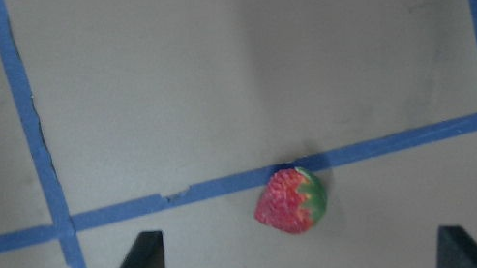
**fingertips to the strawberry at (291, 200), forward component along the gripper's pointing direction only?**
5.8 cm

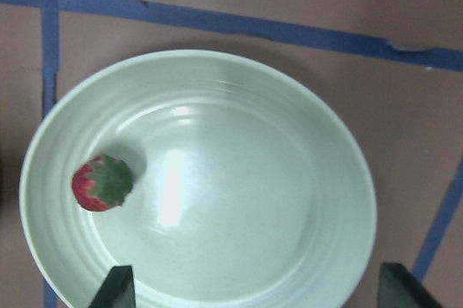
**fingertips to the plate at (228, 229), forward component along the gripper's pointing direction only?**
8.9 cm

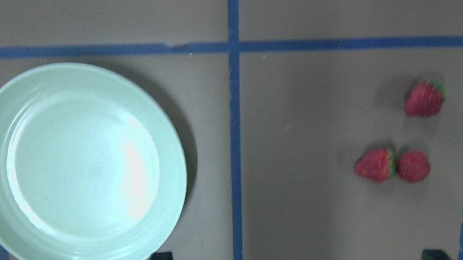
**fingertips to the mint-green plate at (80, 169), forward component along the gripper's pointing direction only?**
23.1 cm

